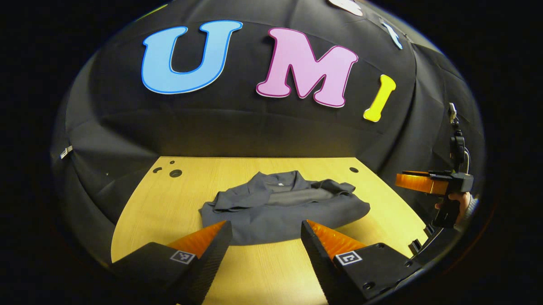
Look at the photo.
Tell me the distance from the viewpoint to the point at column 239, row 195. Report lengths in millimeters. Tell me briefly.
Close to 416 millimeters.
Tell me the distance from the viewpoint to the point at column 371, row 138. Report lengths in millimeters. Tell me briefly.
Close to 640 millimeters.
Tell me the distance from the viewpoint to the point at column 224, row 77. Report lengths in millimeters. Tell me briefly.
Close to 342 millimeters.
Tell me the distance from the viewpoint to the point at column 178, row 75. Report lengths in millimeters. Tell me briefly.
Close to 284 millimeters.
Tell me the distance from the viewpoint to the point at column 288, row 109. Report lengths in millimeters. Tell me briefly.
Close to 472 millimeters.
